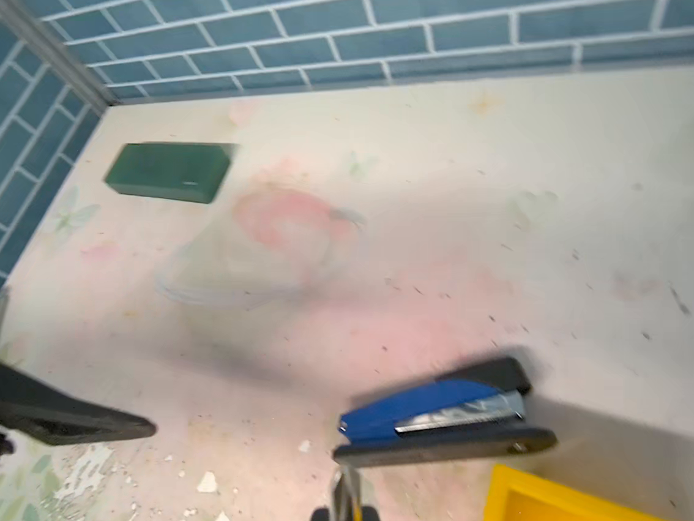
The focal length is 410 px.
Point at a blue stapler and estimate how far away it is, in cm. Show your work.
Position in the image: (458, 417)
Opposite edges: (340, 423), (523, 404)
Size in the image = √((523 − 340)² + (423 − 404)²) = 184 px
True size ≈ 13.8 cm
Distance = focal length × true size / size in the image = 410 × 13.8 / 184 = 30.8 cm
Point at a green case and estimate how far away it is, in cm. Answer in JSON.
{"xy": [180, 172], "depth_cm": 56.3}
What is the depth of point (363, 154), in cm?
48.5
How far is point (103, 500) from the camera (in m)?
0.418
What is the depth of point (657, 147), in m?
0.365
